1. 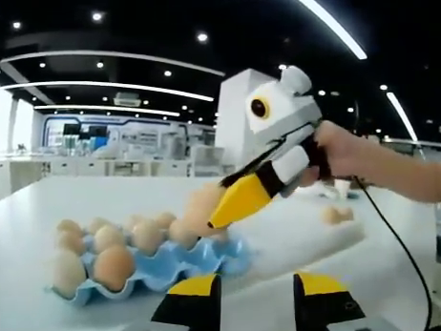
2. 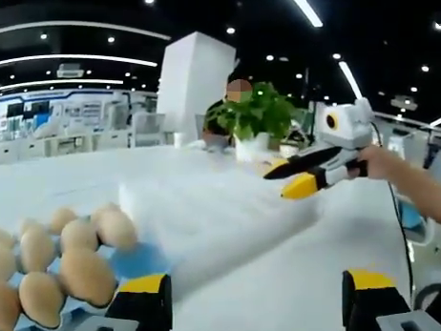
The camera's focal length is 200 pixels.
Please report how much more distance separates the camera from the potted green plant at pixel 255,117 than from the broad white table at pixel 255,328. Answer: It's 24 in farther away.
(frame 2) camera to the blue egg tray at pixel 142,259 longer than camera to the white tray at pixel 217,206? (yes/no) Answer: No
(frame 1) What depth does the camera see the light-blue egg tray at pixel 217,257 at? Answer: That's 8 in.
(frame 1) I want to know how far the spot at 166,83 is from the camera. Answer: The camera is 194 in from the spot at 166,83.
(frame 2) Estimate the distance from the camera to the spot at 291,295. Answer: Close to 6 in.
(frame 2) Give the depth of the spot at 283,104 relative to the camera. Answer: It's about 30 in away.
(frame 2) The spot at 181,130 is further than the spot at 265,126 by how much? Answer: 102 in more distance.
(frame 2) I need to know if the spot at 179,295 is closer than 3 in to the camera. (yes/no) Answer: No
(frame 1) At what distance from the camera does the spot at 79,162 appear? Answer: 86 in.
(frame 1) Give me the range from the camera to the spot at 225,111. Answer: Its depth is about 161 in.
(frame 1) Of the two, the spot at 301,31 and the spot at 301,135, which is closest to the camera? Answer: That's the spot at 301,135.
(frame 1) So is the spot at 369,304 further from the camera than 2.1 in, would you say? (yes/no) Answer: Yes
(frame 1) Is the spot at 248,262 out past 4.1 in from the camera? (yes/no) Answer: Yes
